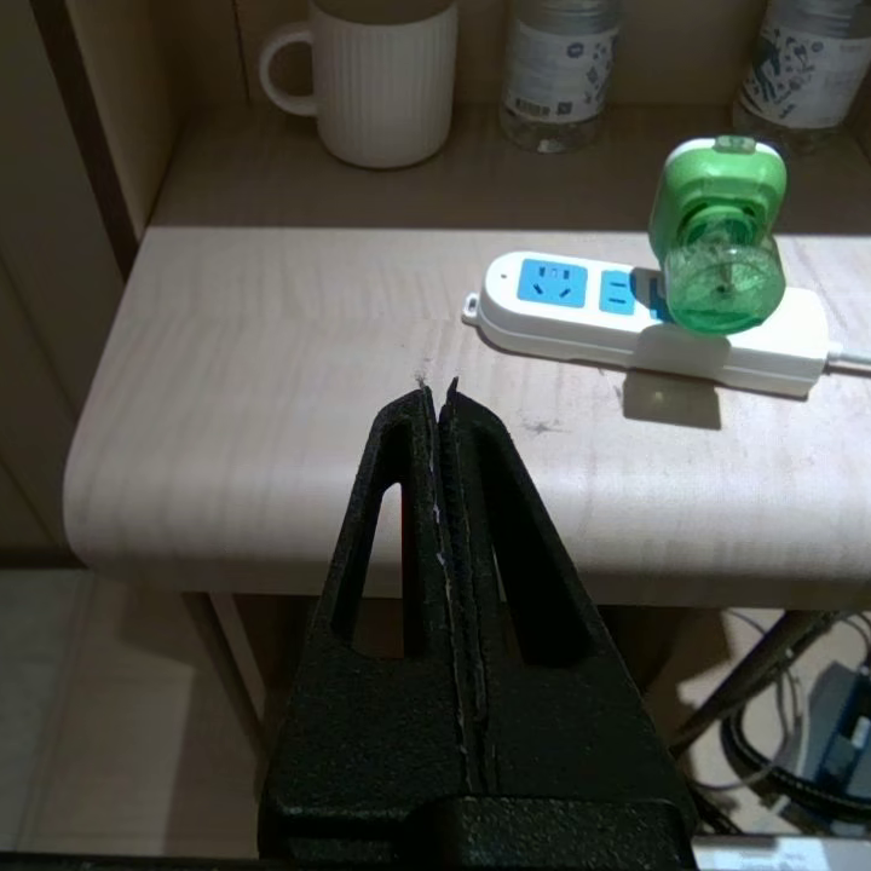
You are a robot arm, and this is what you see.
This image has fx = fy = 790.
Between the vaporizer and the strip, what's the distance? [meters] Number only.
0.086

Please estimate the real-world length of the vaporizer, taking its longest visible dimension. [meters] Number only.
0.083

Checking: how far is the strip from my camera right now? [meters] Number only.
0.389

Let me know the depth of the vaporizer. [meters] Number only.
0.326

